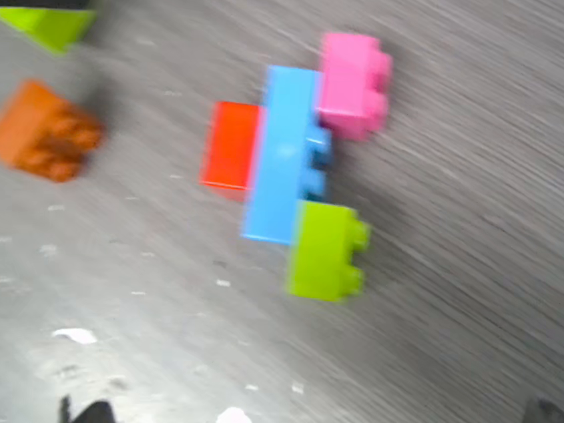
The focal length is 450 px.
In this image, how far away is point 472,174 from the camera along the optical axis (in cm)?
18.0

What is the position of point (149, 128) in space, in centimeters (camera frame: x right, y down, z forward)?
(-6.0, -3.7, 21.4)

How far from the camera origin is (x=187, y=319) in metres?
0.198

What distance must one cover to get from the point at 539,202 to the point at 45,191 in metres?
0.218

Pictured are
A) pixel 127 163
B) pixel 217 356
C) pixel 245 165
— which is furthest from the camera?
pixel 127 163

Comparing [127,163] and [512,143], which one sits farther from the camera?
[127,163]

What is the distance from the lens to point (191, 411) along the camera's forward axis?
19.2 centimetres

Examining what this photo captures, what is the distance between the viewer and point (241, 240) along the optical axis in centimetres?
19.8

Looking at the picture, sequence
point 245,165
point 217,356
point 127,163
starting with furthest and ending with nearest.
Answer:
point 127,163 → point 217,356 → point 245,165

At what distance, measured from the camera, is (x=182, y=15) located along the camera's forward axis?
0.721 feet

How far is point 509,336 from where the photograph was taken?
16.9 centimetres

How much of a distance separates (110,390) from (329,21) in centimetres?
17.6

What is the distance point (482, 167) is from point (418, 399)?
3.54 inches

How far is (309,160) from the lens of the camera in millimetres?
167

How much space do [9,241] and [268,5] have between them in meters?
0.155

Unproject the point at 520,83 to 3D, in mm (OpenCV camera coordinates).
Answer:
(104, -52, 181)

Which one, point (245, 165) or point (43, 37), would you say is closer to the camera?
point (245, 165)

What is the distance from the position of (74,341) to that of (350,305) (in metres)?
0.117

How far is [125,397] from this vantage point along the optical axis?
199 millimetres

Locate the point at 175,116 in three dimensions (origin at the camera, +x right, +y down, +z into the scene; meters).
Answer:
(-0.048, -0.042, 0.212)

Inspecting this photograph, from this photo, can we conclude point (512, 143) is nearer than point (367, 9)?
Yes

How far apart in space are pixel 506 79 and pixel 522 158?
0.034 meters

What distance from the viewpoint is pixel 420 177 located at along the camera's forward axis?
185 mm
